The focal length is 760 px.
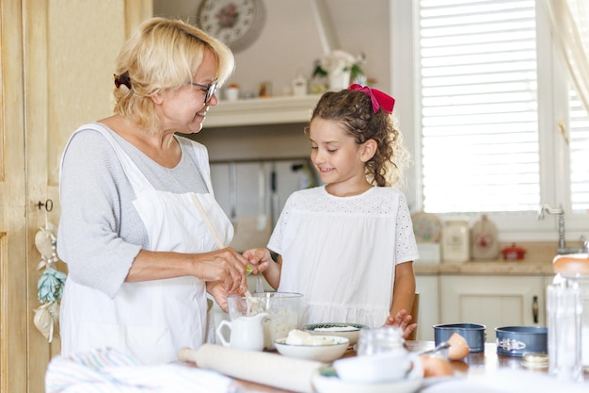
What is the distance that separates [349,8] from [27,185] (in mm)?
2105

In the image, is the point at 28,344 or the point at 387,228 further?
the point at 28,344

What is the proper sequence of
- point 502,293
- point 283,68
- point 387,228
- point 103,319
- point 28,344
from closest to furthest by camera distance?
point 103,319
point 387,228
point 28,344
point 502,293
point 283,68

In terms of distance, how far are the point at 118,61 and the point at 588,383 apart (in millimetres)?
1223

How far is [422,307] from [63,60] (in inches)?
73.4

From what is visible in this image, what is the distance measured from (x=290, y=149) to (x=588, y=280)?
9.62ft

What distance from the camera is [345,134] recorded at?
6.64ft

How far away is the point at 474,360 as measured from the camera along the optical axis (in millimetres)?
1351

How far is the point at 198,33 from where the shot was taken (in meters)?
1.80

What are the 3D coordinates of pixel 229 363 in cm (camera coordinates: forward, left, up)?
(122, 11, -27)

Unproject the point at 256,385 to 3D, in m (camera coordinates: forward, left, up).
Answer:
(1.18, 0.06, -0.29)

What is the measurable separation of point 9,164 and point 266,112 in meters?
1.64

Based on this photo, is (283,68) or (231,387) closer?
(231,387)

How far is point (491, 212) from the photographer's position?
3.82 m

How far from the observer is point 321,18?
388 cm

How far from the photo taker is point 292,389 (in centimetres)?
113

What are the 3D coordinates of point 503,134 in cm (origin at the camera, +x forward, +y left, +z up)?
(380, -105, 31)

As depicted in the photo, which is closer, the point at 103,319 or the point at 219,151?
the point at 103,319

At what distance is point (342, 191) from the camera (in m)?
2.07

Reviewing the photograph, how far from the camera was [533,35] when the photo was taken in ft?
12.4

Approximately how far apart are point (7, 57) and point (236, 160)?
1.86 meters

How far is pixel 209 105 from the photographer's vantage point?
1831 millimetres

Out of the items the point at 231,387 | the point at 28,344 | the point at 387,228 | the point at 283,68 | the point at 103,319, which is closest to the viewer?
the point at 231,387
